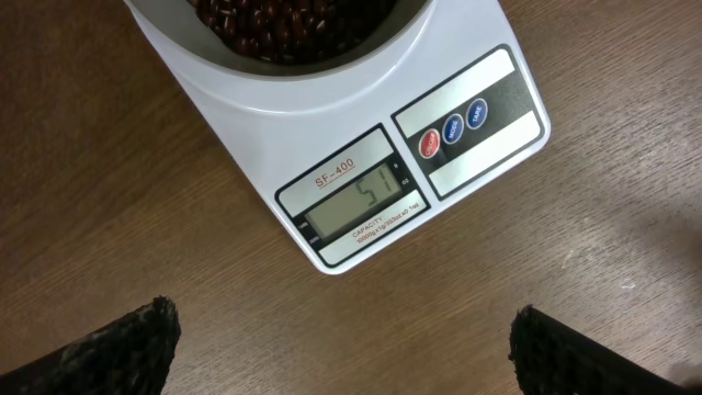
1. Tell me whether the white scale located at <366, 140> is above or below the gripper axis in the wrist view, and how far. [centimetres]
up 1.7
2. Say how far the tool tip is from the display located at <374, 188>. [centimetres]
10.7
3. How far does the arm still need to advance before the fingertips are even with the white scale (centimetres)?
10.9
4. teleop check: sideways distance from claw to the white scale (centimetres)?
right 0.8
